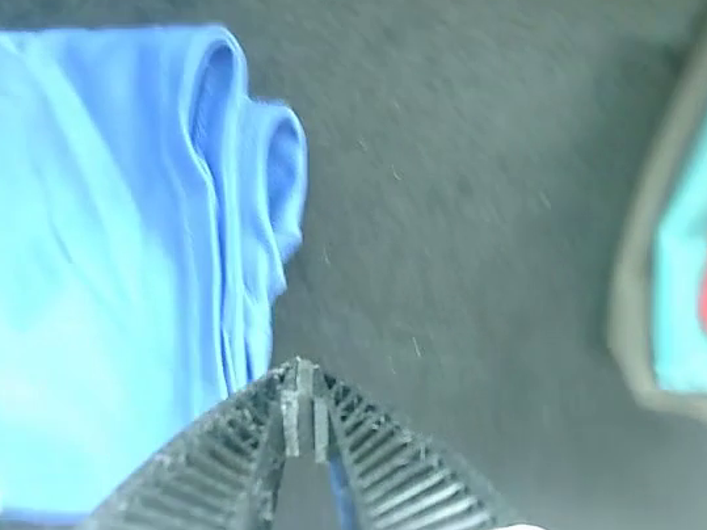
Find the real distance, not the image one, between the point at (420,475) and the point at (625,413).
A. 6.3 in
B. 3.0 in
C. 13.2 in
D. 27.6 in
A
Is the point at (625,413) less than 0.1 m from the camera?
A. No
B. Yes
A
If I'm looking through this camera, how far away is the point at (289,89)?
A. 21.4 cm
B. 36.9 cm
A
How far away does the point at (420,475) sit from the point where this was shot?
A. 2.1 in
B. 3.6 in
B
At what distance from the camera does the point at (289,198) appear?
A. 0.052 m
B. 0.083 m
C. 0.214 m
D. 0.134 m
C
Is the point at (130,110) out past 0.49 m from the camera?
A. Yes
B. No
B
